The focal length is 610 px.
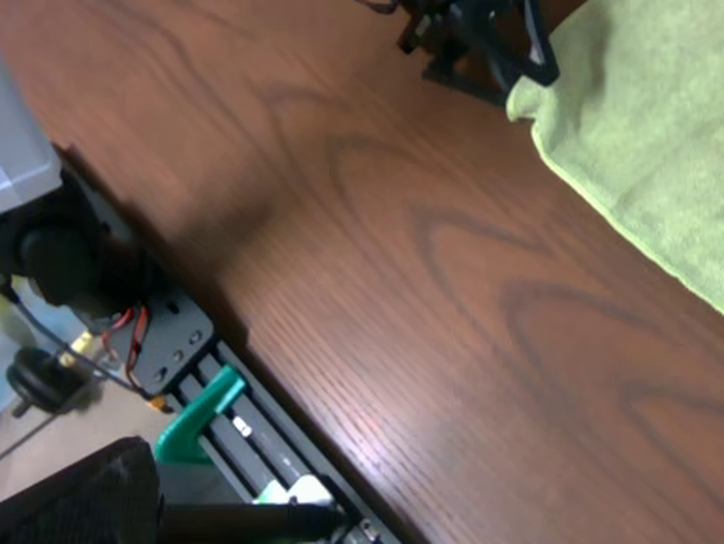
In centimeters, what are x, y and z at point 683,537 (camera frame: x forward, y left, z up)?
(33.6, -18.7, -15.5)

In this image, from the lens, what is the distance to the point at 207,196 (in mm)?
555

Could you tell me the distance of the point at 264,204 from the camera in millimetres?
530

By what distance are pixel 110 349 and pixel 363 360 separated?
0.194 meters

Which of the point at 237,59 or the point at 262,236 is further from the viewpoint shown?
the point at 237,59

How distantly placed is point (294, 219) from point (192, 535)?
0.282 meters

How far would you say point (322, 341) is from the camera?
46.6 cm

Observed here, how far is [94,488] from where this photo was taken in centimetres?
8.5

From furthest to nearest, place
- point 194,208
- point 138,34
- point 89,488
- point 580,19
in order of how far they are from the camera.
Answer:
point 138,34 > point 194,208 > point 580,19 > point 89,488

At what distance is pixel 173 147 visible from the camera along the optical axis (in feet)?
1.940

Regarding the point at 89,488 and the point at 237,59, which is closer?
the point at 89,488

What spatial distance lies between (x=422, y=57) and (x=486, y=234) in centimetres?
18.0

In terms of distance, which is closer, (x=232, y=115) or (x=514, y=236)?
(x=514, y=236)

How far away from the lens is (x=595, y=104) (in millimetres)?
447

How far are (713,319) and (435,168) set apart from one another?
9.12 inches

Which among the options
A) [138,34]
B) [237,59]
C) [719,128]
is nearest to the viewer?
[719,128]

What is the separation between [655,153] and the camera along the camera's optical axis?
417 mm

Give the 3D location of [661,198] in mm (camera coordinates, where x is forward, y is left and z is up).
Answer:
(405, -211, 52)

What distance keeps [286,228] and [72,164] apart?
25.9 centimetres

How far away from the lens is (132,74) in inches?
25.49

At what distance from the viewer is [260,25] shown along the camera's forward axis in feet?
1.992

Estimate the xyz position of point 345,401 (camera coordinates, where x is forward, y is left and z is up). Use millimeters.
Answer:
(444, 10, -93)

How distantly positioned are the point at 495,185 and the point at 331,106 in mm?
172
